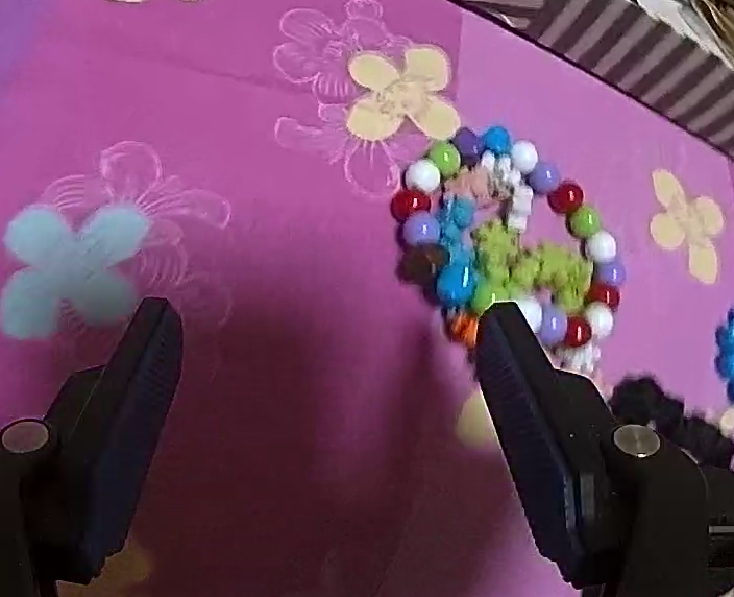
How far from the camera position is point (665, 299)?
0.189 meters

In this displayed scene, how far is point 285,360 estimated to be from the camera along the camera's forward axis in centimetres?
15.2

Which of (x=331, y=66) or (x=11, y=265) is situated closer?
(x=11, y=265)

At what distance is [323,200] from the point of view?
167 millimetres

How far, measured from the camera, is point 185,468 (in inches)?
5.47

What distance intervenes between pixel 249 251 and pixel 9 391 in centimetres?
6.8

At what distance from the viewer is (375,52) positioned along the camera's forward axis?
18.5 cm

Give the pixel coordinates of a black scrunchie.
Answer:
[664, 415]

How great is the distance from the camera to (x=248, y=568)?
0.136 metres

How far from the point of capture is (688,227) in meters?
0.200

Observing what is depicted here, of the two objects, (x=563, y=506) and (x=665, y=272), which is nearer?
(x=563, y=506)

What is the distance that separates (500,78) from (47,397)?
0.162 metres

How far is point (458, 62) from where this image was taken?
19.3 centimetres

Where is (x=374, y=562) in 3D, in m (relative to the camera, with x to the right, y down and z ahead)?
(0.003, 0.063, 0.144)

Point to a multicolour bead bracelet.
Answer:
[508,243]

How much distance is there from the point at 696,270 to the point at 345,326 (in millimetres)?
122

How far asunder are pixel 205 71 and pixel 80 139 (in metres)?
0.041

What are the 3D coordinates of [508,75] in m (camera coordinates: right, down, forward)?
(0.047, -0.071, 0.197)

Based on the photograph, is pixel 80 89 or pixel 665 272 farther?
pixel 665 272
